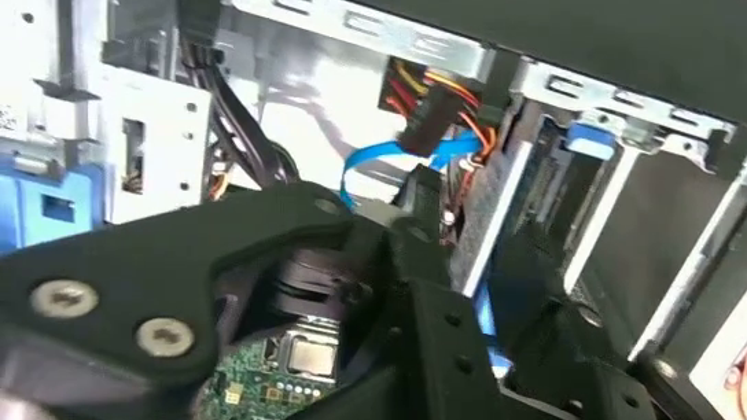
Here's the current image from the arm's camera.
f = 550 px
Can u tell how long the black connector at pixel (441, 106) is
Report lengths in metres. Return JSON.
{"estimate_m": 0.024}

